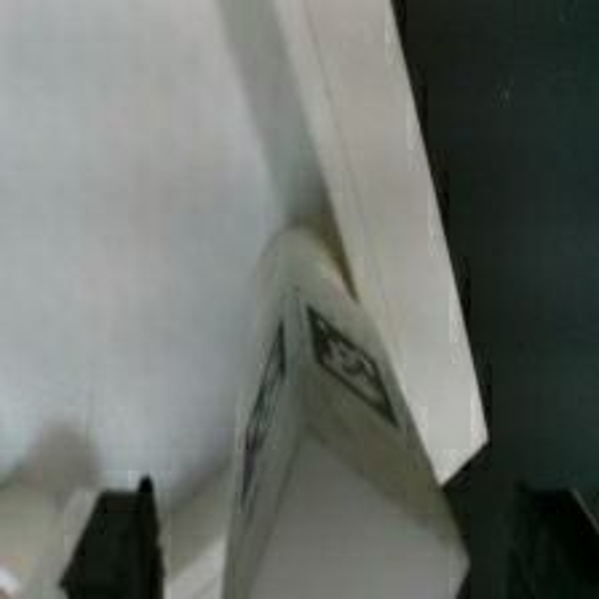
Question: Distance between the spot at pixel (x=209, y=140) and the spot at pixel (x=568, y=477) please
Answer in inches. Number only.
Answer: 6.7

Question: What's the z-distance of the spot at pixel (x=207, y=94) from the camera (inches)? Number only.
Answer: 5.5

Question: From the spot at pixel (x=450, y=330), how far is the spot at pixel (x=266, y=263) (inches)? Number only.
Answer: 2.4

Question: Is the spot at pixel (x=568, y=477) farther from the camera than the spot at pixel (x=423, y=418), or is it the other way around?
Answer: spot at pixel (x=568, y=477)

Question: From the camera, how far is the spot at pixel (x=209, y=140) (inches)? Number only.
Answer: 5.6

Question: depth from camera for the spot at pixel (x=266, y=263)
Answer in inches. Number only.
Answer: 5.7

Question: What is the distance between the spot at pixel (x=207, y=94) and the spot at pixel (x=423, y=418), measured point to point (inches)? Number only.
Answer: 3.7

